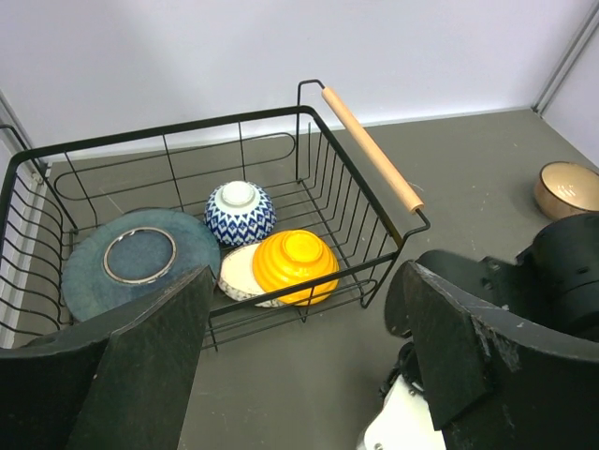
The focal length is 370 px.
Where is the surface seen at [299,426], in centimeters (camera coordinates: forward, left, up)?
(43.0, 0.6, -23.7)

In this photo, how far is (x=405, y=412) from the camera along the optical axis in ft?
0.923

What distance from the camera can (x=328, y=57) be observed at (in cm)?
71.4

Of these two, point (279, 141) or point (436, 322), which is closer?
point (436, 322)

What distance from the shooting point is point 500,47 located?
0.807 meters

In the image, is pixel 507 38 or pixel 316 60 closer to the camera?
pixel 316 60

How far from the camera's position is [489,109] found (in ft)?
3.064

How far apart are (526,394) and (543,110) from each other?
1.128m

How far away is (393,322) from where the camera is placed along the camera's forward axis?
251 millimetres

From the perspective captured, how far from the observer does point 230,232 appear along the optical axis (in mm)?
549

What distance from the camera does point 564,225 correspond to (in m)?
0.226

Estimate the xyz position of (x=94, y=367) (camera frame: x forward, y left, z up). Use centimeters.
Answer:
(6.9, 4.0, -2.7)

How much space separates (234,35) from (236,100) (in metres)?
0.127

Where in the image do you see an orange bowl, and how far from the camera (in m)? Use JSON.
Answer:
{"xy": [295, 265], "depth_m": 0.484}

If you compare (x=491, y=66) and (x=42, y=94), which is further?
(x=491, y=66)

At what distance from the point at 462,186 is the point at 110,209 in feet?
2.146

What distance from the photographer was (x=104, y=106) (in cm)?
66.8

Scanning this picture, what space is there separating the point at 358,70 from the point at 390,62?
7.1 centimetres
